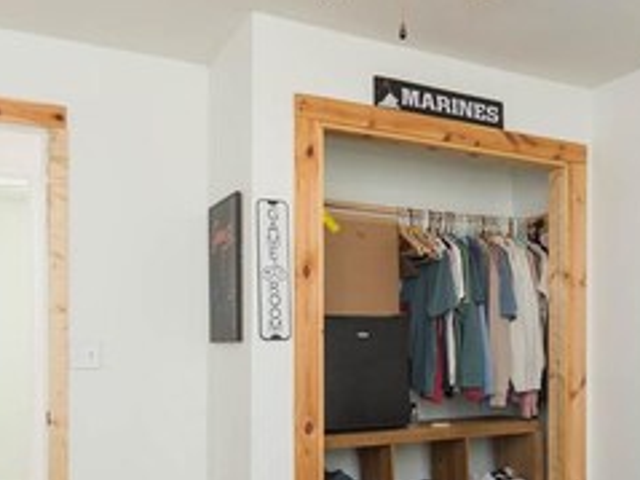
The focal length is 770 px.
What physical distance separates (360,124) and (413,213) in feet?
2.72

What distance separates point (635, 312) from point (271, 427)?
1.61 meters

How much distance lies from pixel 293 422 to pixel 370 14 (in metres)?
1.54

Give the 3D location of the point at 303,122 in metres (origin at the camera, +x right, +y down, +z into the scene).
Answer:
(-0.03, -0.43, 3.11)

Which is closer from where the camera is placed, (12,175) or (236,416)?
(236,416)

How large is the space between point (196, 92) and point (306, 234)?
3.45 feet

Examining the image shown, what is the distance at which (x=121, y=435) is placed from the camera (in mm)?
3473

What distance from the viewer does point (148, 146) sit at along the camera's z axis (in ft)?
12.0

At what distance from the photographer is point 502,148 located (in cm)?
340

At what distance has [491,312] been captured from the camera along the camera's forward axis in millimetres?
3538

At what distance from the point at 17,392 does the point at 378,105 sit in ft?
15.6

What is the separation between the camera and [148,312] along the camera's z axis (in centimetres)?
358

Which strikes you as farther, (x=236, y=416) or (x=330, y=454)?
(x=330, y=454)

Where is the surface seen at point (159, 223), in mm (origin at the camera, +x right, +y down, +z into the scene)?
(-645, -46, 3631)

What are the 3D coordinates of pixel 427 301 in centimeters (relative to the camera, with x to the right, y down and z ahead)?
(51, 29, 363)

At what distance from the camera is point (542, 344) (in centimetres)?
359

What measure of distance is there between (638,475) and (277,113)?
6.90 ft

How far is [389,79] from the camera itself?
326cm

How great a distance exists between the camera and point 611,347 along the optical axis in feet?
10.9

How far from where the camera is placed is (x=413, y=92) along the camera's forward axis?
3.26m
